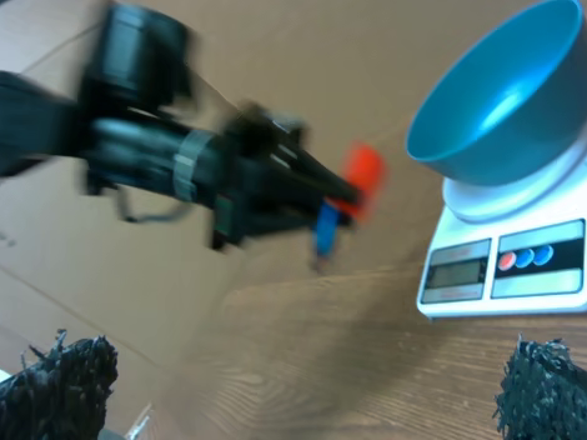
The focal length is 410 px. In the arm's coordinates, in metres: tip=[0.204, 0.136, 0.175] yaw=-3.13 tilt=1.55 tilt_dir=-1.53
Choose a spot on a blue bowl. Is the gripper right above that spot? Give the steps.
Blue bowl: pixel (493, 96)
Going straight down, the gripper lands: below the image
Offset right in the image ≈ 0.117 m
Offset up in the image ≈ 0.335 m
Image right, in the arm's axes = (cos(yaw), sin(yaw)) = (cos(-3.13), sin(-3.13)) = (-1.000, -0.012)
Image up, in the arm's axes = (-sin(yaw), cos(yaw)) = (0.012, -1.000)
Move = offset right × image right + offset up × image up = 0.117 × (-1.000, -0.012) + 0.335 × (0.012, -1.000) = (-0.113, -0.336) m
New position = tip + move = (0.204, 0.136) + (-0.113, -0.336) = (0.091, -0.200) m
Distance to move = √((-0.113)² + (-0.336)²) = 0.354 m
Lined up (within 0.02 m)? 0.354 ≥ 0.02, so no
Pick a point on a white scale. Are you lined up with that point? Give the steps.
White scale: pixel (515, 263)
Going straight down, the gripper lands: below the image
Offset right in the image ≈ 0.031 m
Offset up in the image ≈ 0.185 m
Image right, in the arm's axes = (cos(yaw), sin(yaw)) = (cos(-3.13), sin(-3.13)) = (-1.000, -0.012)
Image up, in the arm's axes = (-sin(yaw), cos(yaw)) = (0.012, -1.000)
Move = offset right × image right + offset up × image up = 0.031 × (-1.000, -0.012) + 0.185 × (0.012, -1.000) = (-0.029, -0.185) m
New position = tip + move = (0.204, 0.136) + (-0.029, -0.185) = (0.175, -0.049) m
Distance to move = √((-0.029)² + (-0.185)²) = 0.187 m
Lined up (within 0.02 m)? 0.187 ≥ 0.02, so no
